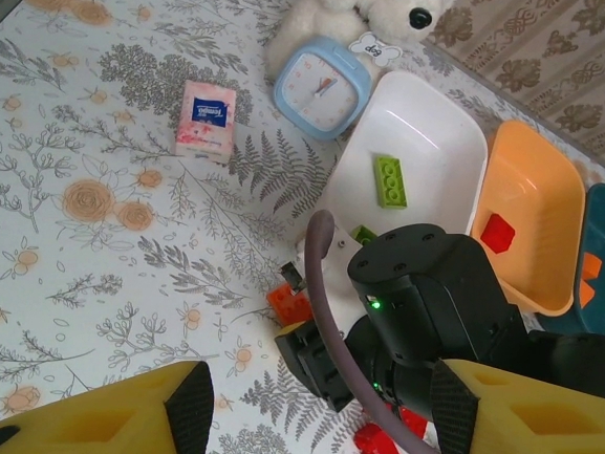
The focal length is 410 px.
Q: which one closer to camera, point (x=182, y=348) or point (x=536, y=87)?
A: Point (x=182, y=348)
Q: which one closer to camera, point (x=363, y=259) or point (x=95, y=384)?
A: Point (x=363, y=259)
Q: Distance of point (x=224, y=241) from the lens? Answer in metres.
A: 0.397 m
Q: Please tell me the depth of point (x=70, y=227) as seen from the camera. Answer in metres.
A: 0.349 m
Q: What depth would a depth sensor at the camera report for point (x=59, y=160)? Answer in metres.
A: 0.362 m
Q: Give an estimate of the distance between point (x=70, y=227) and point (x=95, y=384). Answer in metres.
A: 0.131 m
